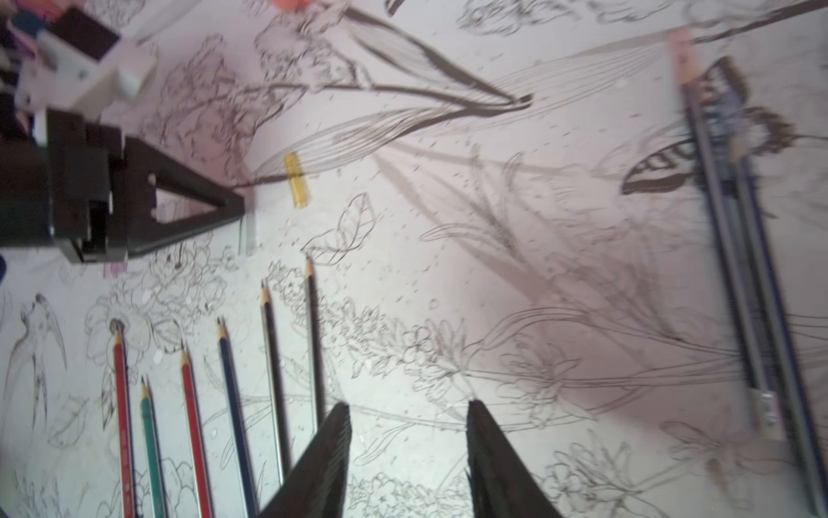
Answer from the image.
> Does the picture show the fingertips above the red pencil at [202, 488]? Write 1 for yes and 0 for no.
1
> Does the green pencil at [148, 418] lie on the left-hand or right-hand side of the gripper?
Left
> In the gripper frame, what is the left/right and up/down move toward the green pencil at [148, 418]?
8.4 inches left, 5.1 inches down
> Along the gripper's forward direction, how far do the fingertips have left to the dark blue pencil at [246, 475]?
About 2.2 inches
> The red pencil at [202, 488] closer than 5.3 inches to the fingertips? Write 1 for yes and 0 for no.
0
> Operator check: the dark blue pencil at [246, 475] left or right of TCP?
Left
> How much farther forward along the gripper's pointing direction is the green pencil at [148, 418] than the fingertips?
About 3.7 inches
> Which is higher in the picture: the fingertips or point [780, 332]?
Point [780, 332]
